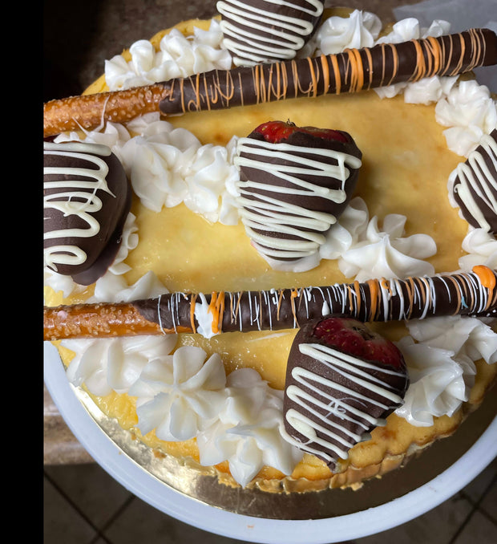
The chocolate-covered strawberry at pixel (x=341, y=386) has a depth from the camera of 10 inches.
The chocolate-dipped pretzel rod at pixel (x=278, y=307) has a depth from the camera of 11 inches.
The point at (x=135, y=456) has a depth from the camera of 13 inches.
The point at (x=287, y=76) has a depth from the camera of 13 inches.
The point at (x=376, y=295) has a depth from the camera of 11 inches.
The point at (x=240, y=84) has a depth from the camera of 13 inches.
